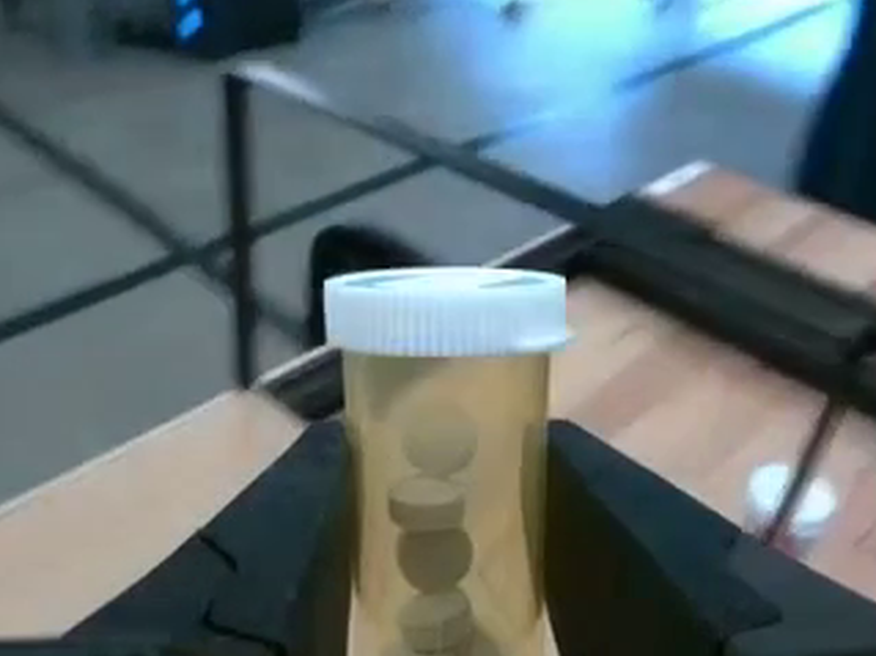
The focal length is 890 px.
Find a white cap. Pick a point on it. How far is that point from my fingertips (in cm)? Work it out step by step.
Where the fingertips would meet: at (437, 466), depth ~ 11.0 cm
White cap: at (410, 311), depth ~ 9.7 cm
Forward = object depth - fingertip depth = 9.7 - 11.0 = -1.3 cm
Right of the fingertips ~ -0.4 cm
Down from the fingertips ~ -1.9 cm
Total distance = sqrt(forward**2 + right**2 + down**2) = sqrt((-1.3)**2 + (-0.4)**2 + (-1.9)**2) = 2.3 cm
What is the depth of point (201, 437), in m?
0.34
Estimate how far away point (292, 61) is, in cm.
320.3
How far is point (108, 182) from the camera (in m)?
2.40
